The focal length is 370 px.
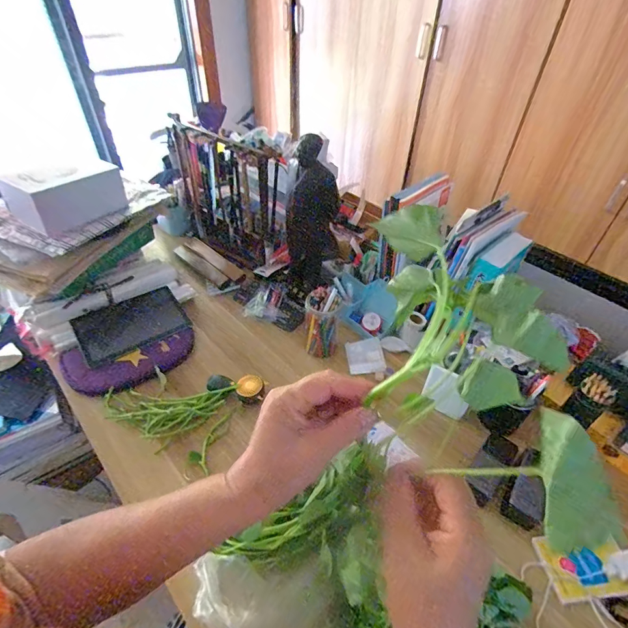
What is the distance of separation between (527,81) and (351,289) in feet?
2.92

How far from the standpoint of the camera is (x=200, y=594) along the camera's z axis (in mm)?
534

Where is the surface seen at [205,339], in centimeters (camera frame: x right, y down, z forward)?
(-26.2, 6.2, 90.4)

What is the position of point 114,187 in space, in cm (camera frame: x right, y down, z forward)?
(-53.7, -34.2, 100.9)

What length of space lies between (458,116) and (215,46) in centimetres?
165.7

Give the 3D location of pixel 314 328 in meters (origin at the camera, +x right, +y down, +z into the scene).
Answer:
(0.001, 0.032, 0.847)

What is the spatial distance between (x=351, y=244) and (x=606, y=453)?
0.72 meters

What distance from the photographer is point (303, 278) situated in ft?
3.29

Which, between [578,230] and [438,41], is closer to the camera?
[578,230]

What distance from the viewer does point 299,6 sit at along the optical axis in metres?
1.87

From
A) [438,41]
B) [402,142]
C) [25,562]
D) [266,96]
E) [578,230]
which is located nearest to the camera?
[25,562]

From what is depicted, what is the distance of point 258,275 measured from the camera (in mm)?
1087

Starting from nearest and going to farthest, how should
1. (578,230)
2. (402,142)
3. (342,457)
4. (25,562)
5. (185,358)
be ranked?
(25,562)
(342,457)
(185,358)
(578,230)
(402,142)

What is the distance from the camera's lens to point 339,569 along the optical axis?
0.52 m

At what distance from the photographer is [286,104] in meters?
2.16

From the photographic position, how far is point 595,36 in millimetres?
1010

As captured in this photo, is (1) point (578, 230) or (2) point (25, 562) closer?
(2) point (25, 562)

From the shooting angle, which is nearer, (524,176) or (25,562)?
(25,562)

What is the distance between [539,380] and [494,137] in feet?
3.25

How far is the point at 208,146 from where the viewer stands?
3.321 feet

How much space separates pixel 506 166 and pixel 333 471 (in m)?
1.22

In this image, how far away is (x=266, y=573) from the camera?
56.2cm

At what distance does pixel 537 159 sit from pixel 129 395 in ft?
4.56
